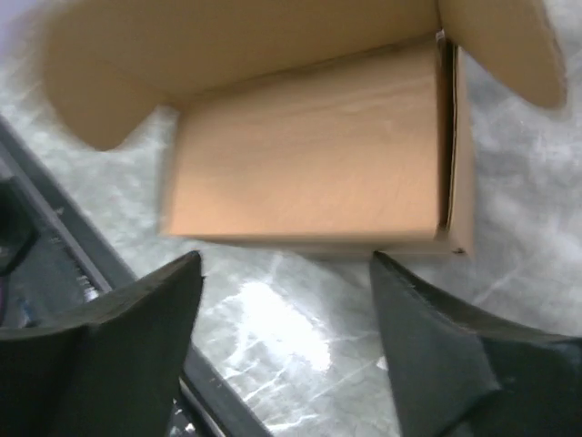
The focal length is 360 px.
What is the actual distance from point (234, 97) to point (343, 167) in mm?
59

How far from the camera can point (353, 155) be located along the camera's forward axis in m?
0.117

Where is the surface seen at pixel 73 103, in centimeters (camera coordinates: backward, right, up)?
(-12.5, -7.9, 4.0)

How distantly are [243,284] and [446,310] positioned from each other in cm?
17.0

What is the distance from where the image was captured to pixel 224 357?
22.7 centimetres

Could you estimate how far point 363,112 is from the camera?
0.118 m

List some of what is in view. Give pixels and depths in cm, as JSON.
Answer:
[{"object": "paper box", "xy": [305, 164], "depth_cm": 12.4}]

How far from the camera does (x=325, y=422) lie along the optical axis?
0.190m

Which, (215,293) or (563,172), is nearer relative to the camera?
(563,172)

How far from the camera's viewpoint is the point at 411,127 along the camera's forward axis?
110mm

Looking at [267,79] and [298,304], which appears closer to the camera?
[267,79]

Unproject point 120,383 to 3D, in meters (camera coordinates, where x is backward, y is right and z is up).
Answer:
(-0.080, -0.040, -0.038)

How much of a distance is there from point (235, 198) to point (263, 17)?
2.43 inches

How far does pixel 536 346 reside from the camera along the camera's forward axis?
43 mm

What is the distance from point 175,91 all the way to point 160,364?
104mm

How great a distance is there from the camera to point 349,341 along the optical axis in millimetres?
198

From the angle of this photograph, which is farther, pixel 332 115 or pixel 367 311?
pixel 367 311

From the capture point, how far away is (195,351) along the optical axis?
0.237m
